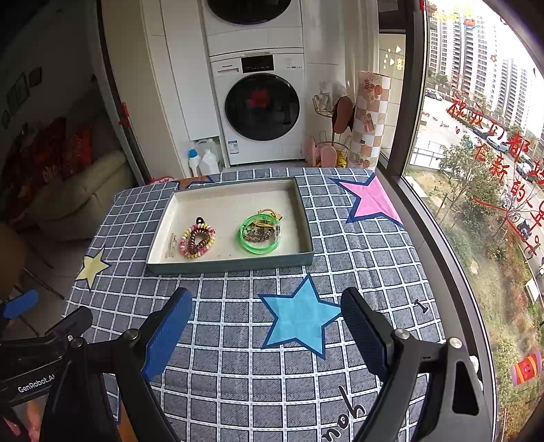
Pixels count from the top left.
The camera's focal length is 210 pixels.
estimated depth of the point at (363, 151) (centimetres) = 104.1
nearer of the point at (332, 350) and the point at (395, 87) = point at (332, 350)
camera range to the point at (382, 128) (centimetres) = 93.0
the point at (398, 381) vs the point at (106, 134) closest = point at (398, 381)
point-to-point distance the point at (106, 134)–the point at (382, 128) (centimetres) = 175.4
